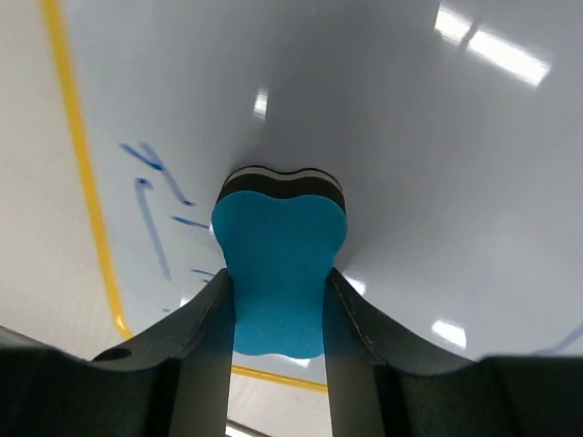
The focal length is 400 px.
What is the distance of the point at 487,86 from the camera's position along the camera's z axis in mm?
109

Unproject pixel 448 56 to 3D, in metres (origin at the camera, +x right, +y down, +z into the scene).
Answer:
(0.041, -0.042, 0.106)

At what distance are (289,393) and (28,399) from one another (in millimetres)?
186

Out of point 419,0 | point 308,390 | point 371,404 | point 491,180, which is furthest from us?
point 308,390

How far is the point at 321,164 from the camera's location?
0.129 meters

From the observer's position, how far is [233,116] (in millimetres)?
124

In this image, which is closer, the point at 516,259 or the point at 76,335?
the point at 516,259

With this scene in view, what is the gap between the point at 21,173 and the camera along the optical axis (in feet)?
0.493

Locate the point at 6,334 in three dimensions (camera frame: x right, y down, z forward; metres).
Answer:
(-0.155, 0.063, 0.212)

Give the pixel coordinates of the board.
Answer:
(416, 133)

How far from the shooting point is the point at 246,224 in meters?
0.122

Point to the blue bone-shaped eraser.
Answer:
(280, 272)

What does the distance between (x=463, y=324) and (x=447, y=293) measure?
0.018m

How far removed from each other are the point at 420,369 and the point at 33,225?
0.164 m

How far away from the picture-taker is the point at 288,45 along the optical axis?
11.1 centimetres

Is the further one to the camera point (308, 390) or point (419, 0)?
point (308, 390)

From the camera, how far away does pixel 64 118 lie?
0.134m

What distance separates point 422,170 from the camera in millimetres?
125

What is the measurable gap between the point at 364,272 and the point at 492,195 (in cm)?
5.1
